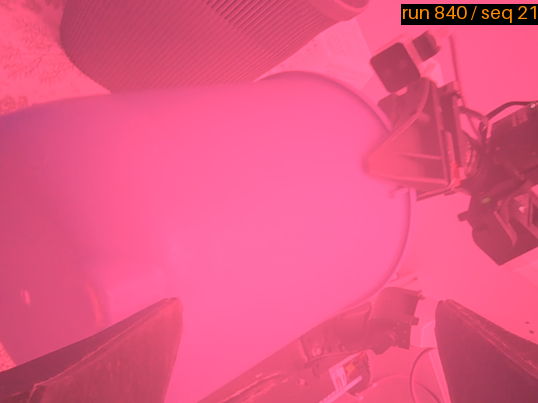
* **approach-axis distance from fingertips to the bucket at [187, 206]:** 7.4 centimetres
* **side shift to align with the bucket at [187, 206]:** 6.1 centimetres to the left
